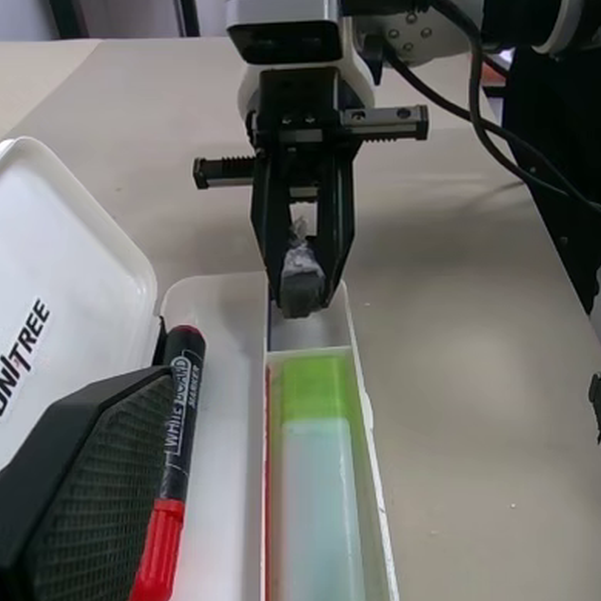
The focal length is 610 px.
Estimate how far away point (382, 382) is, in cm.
26.4
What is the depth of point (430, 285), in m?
0.315
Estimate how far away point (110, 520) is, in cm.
7.5
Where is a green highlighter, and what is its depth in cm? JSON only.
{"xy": [319, 592], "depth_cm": 18.9}
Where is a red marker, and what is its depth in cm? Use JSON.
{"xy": [185, 342], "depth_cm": 26.2}
